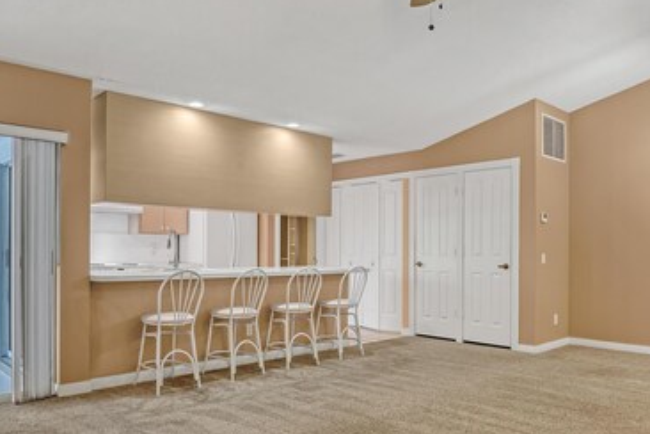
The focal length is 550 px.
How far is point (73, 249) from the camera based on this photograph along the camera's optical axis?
4.49m

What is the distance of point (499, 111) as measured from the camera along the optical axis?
6.89 m

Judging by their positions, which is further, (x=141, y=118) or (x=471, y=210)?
(x=471, y=210)

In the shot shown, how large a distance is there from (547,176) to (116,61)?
16.9ft

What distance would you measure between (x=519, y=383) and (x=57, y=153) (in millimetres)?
4528

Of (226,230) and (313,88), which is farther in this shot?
(226,230)

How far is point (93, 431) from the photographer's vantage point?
11.5ft

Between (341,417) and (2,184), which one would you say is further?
(2,184)

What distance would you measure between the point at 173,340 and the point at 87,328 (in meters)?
0.73

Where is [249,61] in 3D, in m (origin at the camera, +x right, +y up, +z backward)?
(-0.66, 1.33, -4.76)

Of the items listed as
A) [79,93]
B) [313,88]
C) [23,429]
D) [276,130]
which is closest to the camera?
[23,429]

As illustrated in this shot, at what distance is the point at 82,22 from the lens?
3863 mm

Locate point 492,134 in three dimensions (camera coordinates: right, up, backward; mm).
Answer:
(2125, 1036, -7073)

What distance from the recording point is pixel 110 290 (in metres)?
4.71

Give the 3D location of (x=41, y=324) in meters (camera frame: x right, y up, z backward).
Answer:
(-2.30, -0.87, -4.31)

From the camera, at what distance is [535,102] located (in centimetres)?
673

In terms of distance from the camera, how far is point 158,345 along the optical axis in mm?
4414

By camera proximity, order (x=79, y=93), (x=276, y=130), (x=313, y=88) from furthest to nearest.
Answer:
(x=276, y=130) > (x=313, y=88) > (x=79, y=93)

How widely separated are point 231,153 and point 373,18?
230 cm

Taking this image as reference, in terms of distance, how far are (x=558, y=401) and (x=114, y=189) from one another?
14.1 ft

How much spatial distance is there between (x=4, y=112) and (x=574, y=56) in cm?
526

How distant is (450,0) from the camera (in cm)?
430

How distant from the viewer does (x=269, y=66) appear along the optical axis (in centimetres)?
491
